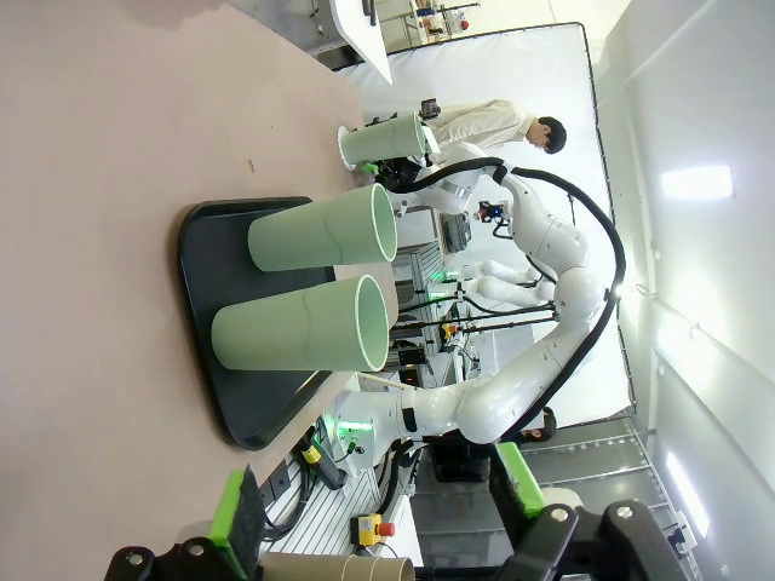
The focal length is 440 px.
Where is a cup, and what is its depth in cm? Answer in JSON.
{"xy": [348, 229], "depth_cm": 42.3}
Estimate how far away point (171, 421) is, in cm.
33.3
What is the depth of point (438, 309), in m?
2.419
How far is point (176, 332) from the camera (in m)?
0.357
